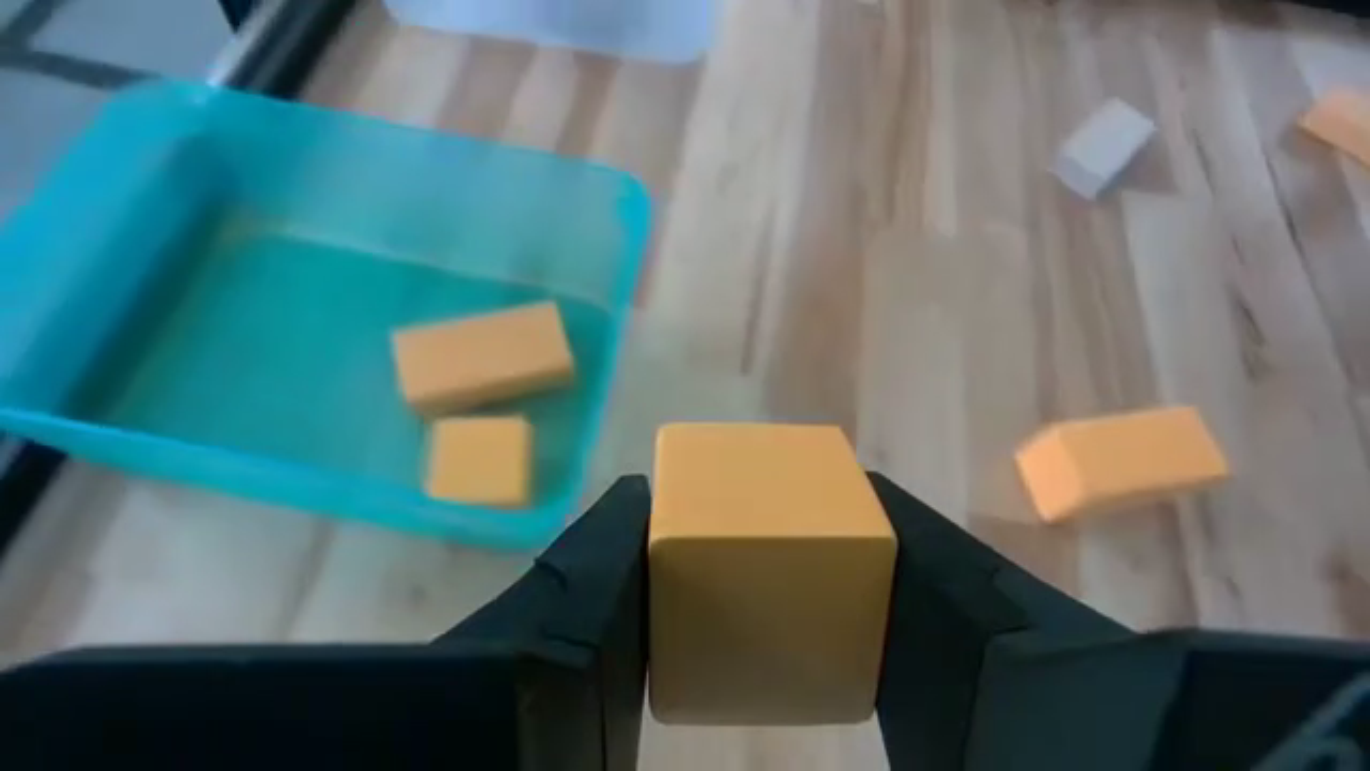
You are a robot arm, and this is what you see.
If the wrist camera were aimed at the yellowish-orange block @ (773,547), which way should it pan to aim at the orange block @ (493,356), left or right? left
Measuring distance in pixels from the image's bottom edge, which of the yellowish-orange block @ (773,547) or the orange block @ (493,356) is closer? the yellowish-orange block
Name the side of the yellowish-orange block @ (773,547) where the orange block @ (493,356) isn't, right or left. right
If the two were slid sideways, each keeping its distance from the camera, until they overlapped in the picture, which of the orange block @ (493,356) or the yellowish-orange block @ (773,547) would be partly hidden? the orange block
